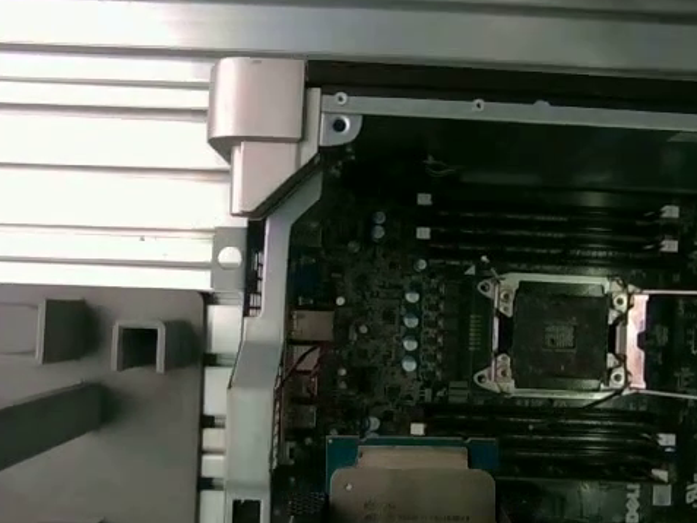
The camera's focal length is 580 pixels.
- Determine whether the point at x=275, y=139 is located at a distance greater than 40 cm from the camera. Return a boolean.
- false
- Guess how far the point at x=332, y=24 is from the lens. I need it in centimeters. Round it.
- 39 cm
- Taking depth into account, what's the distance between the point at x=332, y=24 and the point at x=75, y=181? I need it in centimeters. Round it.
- 20 cm
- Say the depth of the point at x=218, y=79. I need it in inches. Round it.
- 9 in
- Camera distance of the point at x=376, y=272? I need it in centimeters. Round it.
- 35 cm
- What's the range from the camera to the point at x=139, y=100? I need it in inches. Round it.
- 15 in
